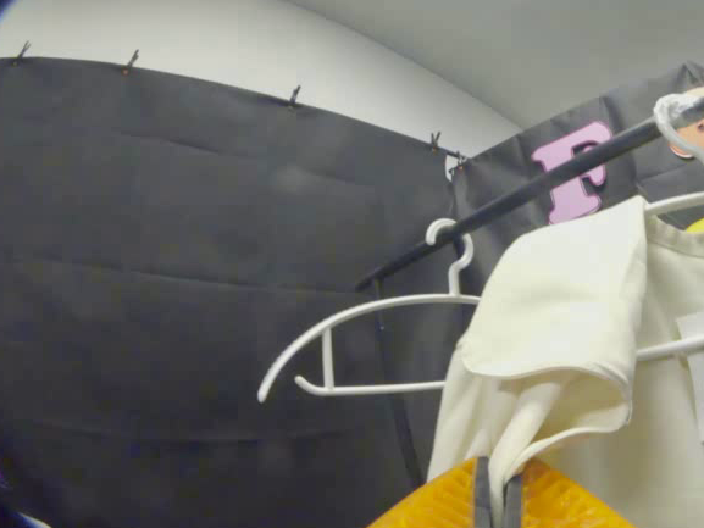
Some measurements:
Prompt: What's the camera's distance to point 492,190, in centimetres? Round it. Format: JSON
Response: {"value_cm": 125}

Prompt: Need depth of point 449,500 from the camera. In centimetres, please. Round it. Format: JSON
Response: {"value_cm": 10}

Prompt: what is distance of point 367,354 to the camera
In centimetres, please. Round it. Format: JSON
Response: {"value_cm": 95}

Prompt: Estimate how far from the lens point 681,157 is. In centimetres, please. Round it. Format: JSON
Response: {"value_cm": 70}

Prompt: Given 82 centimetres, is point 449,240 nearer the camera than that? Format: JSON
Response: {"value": true}

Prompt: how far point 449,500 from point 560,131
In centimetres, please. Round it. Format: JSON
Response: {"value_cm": 130}

